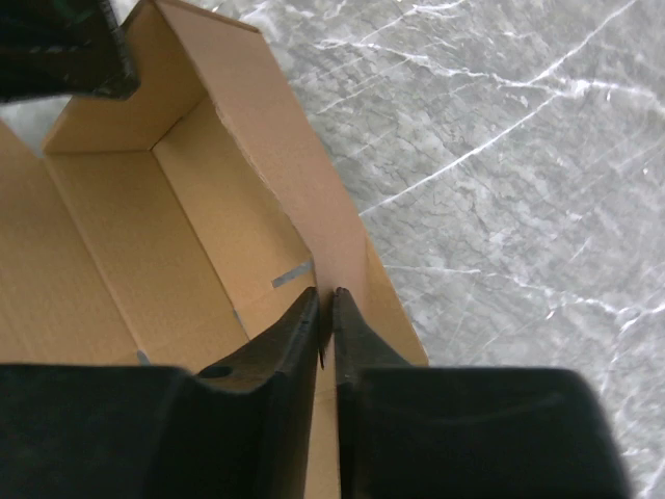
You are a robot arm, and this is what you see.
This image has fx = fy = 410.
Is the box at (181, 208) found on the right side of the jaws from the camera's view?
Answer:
Nope.
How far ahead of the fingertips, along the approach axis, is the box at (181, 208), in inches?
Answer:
3.3 inches.
